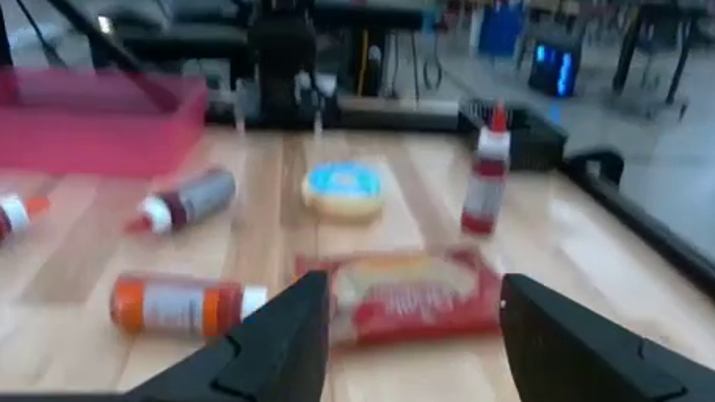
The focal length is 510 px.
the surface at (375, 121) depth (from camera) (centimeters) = 75.3
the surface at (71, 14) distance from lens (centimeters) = 63.7
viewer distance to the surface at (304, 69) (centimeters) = 72.0
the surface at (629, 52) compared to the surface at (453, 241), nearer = surface at (453, 241)
